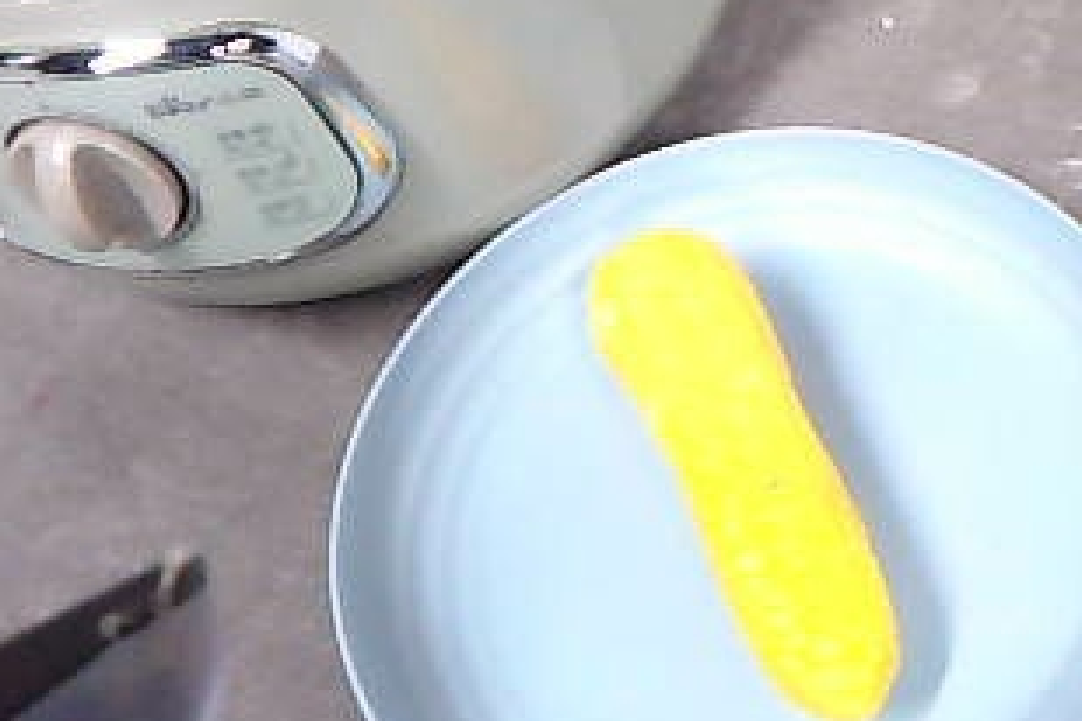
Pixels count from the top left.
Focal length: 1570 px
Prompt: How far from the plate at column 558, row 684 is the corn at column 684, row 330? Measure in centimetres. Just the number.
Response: 8.6

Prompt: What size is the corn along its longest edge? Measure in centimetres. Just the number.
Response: 12.6

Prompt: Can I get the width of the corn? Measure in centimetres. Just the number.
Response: 3.2

